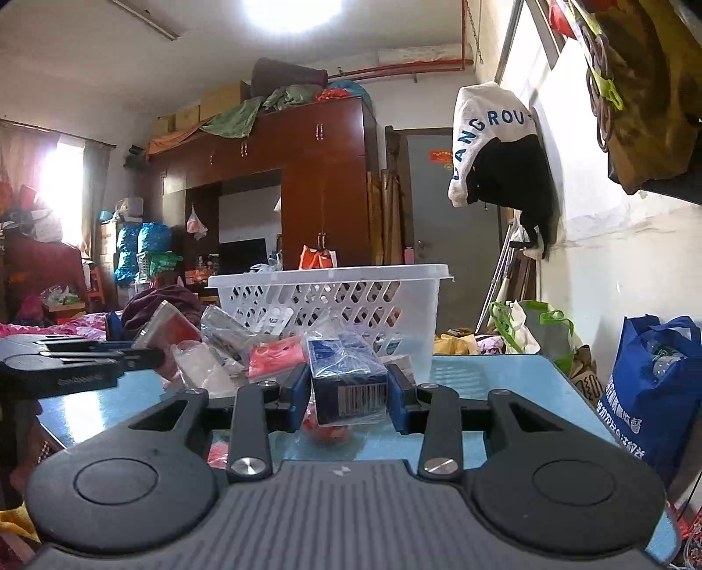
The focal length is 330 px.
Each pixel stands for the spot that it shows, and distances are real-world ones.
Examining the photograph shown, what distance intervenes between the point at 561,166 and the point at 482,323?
1099 millimetres

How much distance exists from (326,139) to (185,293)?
1.800 m

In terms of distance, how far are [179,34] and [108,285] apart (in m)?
2.791

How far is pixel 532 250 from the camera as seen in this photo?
1314mm

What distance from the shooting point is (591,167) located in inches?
30.17

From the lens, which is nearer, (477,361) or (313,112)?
(477,361)

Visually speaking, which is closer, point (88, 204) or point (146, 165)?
point (88, 204)

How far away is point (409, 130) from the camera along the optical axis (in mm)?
2858

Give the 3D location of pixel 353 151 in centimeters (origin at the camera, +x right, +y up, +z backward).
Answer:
(4.9, 115.8, -253.5)

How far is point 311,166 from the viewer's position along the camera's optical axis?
2.642 metres

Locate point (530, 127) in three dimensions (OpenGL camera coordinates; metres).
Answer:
(0.854, 0.770, -1.214)

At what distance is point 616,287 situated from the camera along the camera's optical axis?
26.80 inches

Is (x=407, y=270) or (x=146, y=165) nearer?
(x=407, y=270)

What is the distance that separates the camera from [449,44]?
98.23 inches

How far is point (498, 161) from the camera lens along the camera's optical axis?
1.202 metres

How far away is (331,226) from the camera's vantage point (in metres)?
2.644

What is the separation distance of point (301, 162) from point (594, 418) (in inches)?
110.78

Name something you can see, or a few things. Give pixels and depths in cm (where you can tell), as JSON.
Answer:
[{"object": "basket", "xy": [333, 302], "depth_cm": 32.4}, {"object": "blue shopping bag", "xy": [649, 386]}]
